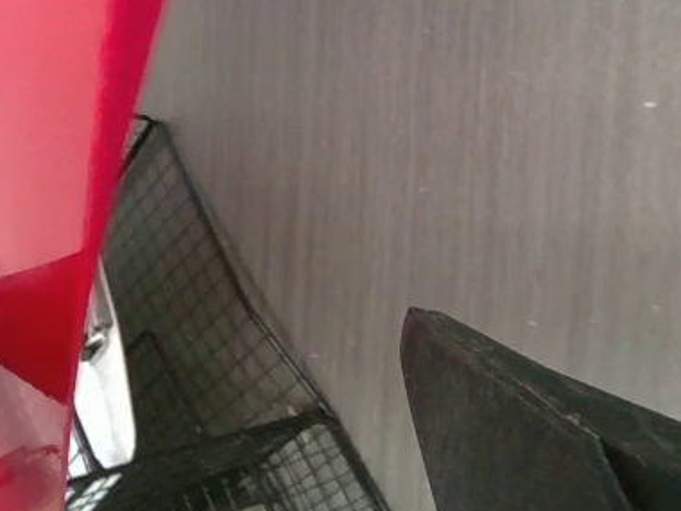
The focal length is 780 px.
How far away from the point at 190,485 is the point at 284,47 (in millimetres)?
240

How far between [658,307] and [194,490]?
0.24 m

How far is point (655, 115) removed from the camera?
0.32 metres

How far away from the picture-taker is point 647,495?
7.7 centimetres

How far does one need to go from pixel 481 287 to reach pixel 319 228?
94mm

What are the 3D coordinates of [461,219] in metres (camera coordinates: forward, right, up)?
(0.368, 0.053, 0.017)

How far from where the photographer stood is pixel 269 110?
0.43 meters

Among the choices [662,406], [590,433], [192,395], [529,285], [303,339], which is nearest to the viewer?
[590,433]

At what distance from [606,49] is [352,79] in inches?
4.80

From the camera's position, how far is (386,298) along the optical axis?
395 mm

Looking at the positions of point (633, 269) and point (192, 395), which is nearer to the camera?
point (633, 269)

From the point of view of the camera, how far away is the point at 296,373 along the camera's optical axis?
1.379ft

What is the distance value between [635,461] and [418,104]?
310 millimetres

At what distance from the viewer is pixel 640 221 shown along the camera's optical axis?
323mm

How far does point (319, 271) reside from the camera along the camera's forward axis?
41.8cm

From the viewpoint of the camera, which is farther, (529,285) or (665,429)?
(529,285)

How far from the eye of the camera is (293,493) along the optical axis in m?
0.44

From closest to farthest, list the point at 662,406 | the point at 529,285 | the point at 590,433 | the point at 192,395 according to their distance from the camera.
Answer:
the point at 590,433, the point at 662,406, the point at 529,285, the point at 192,395

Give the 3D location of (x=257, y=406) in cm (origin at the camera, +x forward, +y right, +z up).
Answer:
(44.8, -4.9, -8.7)

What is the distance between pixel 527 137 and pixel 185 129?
0.717 feet

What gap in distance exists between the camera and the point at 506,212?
1.166ft

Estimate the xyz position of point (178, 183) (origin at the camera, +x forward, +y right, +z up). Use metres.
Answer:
(0.477, -0.102, 0.045)

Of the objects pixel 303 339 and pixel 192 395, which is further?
pixel 192 395
